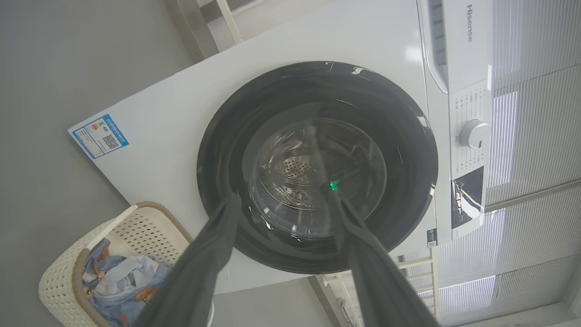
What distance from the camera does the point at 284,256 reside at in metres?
0.554

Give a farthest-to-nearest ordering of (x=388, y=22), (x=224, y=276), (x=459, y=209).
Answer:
(x=224, y=276) → (x=459, y=209) → (x=388, y=22)

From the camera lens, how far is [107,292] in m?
0.392

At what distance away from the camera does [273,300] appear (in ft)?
3.829

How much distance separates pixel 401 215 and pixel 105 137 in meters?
0.646

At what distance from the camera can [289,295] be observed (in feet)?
4.569

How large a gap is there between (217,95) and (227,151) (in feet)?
0.338

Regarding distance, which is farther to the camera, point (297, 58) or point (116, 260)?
point (116, 260)

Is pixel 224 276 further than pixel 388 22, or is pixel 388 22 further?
pixel 224 276

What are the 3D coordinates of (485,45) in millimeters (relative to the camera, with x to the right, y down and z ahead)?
(334, -224, 364)

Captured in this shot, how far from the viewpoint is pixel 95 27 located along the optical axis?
2.009 feet

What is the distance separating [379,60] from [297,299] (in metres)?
1.522

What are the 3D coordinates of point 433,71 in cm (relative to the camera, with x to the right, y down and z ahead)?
(25.0, -18.1, 38.2)

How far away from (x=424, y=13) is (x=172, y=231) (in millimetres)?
646

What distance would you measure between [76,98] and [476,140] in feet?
2.891

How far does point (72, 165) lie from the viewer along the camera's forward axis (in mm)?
459

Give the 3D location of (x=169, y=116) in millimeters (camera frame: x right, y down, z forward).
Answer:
(-230, -112, 422)

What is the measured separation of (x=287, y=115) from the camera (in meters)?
0.413

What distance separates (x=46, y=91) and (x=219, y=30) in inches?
38.27

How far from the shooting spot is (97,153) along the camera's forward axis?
46.6 cm

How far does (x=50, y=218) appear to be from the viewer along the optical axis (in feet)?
1.289

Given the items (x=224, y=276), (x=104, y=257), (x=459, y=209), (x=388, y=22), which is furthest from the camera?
(x=224, y=276)

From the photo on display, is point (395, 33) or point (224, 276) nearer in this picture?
point (395, 33)
